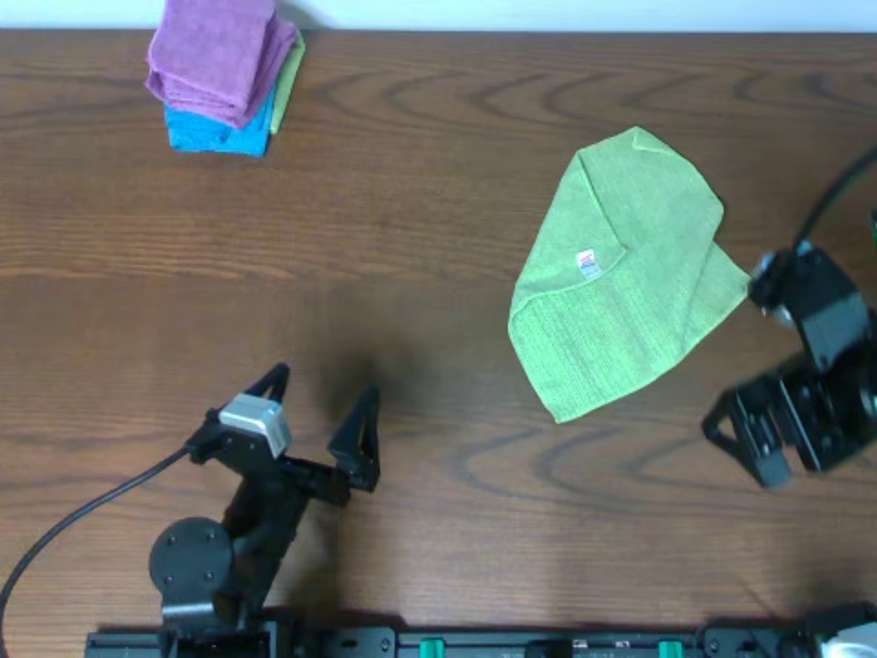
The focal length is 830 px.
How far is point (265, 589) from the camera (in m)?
0.65
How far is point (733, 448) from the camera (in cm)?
55.5
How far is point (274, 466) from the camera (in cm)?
66.3
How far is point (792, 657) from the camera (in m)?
0.70
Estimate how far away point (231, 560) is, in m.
0.57
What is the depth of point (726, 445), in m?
0.56
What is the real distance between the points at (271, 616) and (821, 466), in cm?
46.5
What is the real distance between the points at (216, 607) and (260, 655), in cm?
7.2
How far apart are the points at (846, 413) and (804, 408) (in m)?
0.02
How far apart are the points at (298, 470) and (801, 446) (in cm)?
38.5
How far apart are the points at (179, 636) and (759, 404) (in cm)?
45.8
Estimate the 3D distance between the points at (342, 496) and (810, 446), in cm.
38.2
